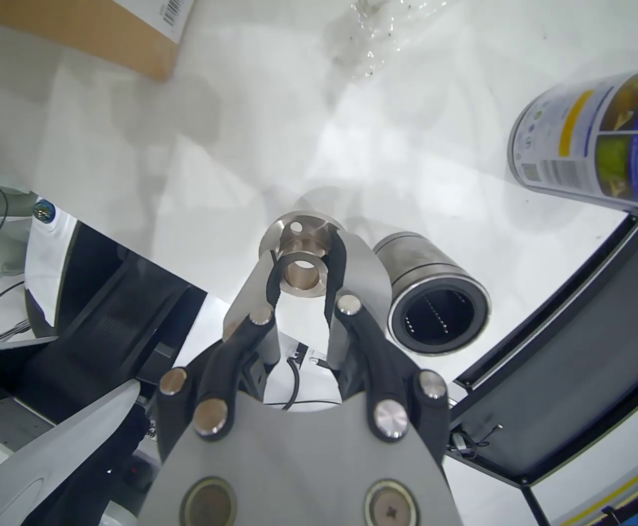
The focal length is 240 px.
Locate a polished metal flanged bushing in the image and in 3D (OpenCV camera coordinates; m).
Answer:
(298,229), at (-0.006, -0.012, 0.128)

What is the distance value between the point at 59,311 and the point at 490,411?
1.014 metres

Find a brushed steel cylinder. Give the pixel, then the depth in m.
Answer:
(429, 279), 0.107 m

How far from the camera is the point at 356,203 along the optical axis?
0.561ft

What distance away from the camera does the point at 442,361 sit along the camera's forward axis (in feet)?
0.688

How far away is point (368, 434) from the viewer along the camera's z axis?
0.055m

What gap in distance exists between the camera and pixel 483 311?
113 millimetres

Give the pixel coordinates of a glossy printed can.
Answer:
(572, 145)

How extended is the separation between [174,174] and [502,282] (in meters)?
0.268

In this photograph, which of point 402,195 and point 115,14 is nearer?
point 115,14

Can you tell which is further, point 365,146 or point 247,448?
point 365,146

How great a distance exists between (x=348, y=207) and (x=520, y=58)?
0.458 feet

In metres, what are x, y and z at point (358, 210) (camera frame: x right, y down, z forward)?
(0.034, -0.030, 0.173)

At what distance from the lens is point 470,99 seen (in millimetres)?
140

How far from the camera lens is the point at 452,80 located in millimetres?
137

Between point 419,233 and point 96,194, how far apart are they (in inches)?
10.22

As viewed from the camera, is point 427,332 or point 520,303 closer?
point 427,332

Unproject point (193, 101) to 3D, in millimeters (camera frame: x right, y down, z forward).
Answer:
(-79, -103, 158)

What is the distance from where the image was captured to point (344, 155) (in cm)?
16.0

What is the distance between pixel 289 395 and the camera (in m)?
1.031
